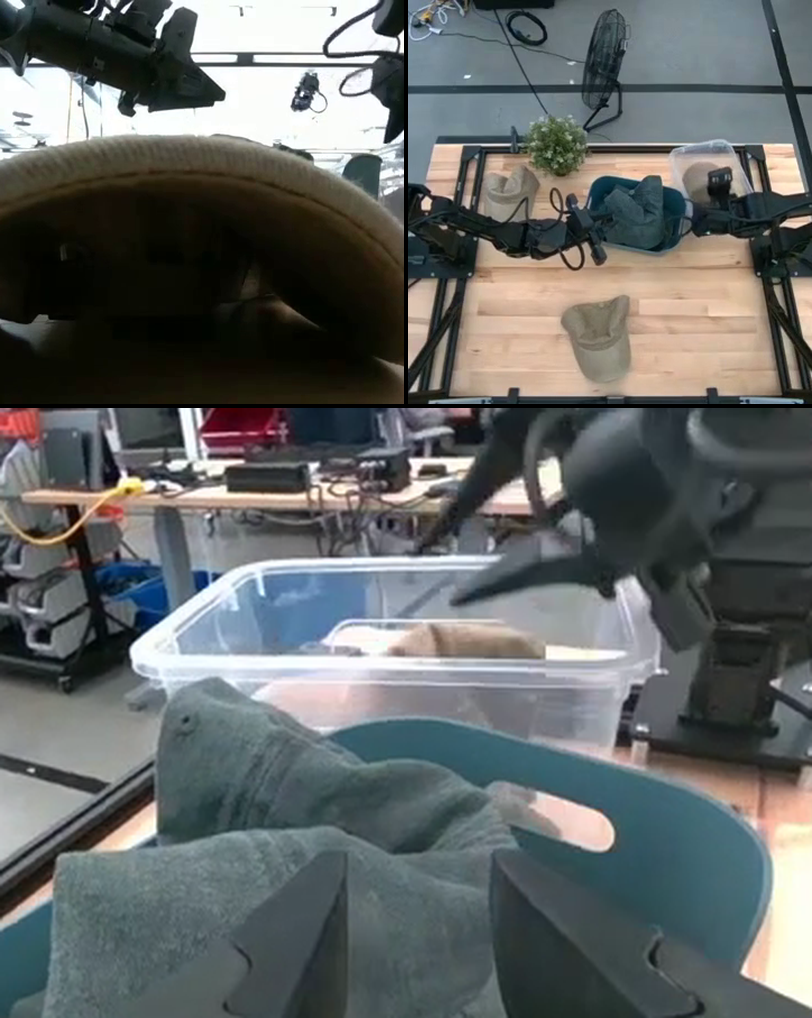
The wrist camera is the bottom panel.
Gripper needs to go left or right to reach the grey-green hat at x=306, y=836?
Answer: From the hand's current position, the grey-green hat at x=306, y=836 is to the left.
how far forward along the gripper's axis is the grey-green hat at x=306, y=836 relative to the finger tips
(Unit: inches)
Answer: To be level with the grey-green hat at x=306, y=836, the gripper must still advance 2.6 inches.
